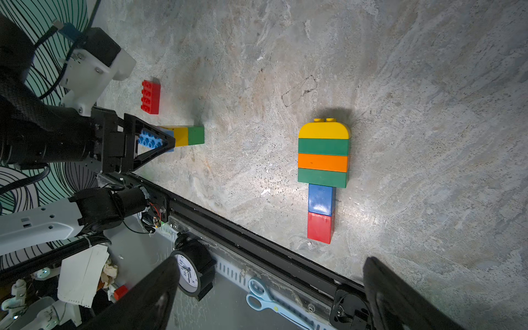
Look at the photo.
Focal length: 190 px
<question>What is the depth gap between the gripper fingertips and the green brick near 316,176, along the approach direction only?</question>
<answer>Approximately 15.2 centimeters.</answer>
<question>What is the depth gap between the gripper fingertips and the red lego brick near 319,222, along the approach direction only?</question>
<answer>Approximately 13.3 centimeters.</answer>
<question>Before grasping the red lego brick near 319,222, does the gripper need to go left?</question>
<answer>No.</answer>
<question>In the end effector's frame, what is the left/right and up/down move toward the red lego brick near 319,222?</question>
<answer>6.9 centimeters to the right, 9.5 centimeters down.</answer>
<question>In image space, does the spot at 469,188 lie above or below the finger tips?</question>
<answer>Above.</answer>
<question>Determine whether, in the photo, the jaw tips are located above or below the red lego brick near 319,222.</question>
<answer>Below.</answer>
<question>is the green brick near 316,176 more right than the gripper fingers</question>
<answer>Yes.</answer>
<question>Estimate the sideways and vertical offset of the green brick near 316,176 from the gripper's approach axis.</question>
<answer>6.2 centimeters to the right, 3.8 centimeters down.</answer>
